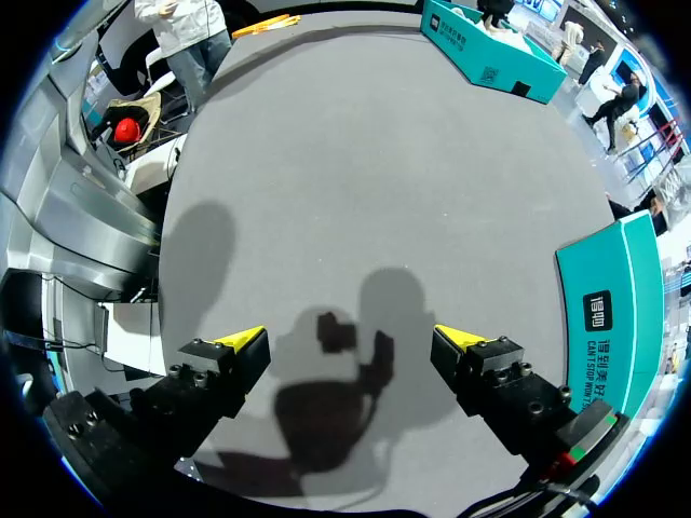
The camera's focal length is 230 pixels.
I'm checking: the spot at pixel 286,176 further than 30 in from the camera?
No.
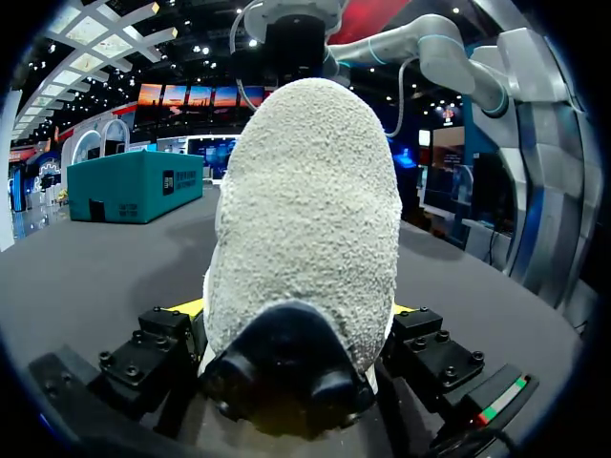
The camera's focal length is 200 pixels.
I'm checking: the spot at pixel 353,211 further than 1.3 in from the camera?
Yes.
